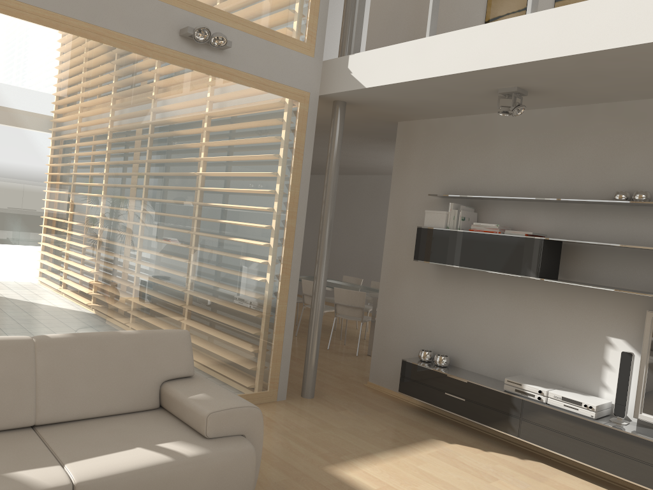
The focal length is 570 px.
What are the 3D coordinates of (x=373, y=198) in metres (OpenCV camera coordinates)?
(0.93, -0.91, 11.19)

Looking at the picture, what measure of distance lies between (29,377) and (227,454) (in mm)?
1046

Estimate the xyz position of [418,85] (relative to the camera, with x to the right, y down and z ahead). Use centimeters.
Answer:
(69, -120, 428)

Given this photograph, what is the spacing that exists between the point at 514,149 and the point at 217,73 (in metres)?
2.48

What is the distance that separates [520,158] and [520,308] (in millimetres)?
1231

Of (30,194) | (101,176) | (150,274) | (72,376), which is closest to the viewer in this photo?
(72,376)

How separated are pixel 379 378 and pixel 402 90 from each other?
284 cm

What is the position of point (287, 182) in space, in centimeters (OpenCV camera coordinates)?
(-33, -53, 481)

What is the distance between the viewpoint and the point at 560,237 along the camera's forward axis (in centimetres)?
437

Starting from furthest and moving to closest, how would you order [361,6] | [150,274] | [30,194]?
[361,6] > [150,274] > [30,194]

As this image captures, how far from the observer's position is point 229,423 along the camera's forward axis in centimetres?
294

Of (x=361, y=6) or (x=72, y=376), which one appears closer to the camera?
(x=72, y=376)

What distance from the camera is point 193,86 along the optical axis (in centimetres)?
417

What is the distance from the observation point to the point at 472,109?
4837 millimetres

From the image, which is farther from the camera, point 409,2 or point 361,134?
point 361,134

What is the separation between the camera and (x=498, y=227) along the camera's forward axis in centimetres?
449

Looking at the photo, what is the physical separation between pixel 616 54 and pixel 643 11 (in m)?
0.25

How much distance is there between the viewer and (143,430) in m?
2.88

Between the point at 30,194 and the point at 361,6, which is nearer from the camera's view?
the point at 30,194

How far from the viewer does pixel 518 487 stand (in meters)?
3.72

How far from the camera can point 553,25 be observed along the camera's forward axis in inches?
132

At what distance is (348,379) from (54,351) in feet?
11.7

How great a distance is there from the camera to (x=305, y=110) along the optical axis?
486 centimetres
